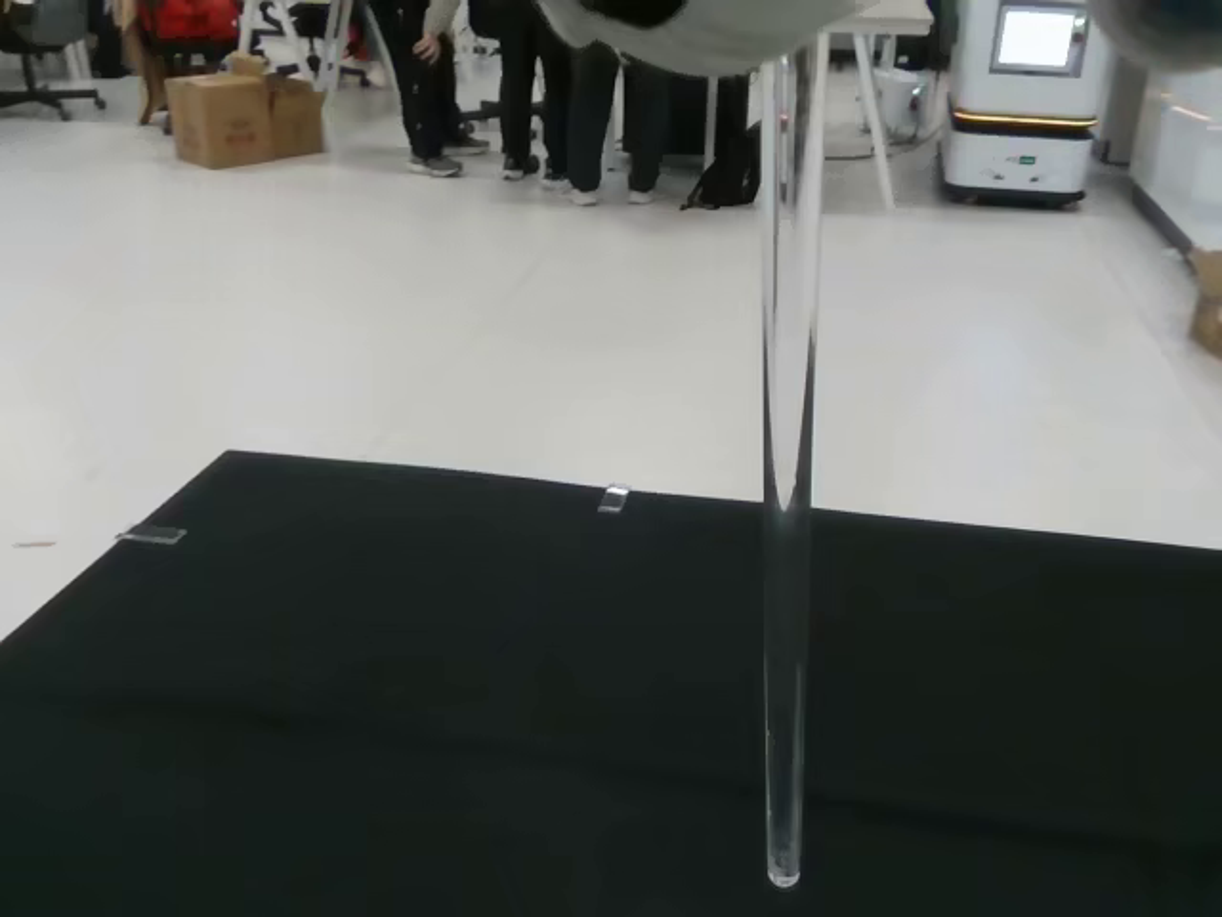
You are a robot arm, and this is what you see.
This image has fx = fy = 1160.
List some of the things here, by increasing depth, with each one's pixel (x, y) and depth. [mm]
1. white mobile robot: [1028, 77], 4160 mm
2. black backpack: [734, 180], 4341 mm
3. cardboard box: [241, 115], 4610 mm

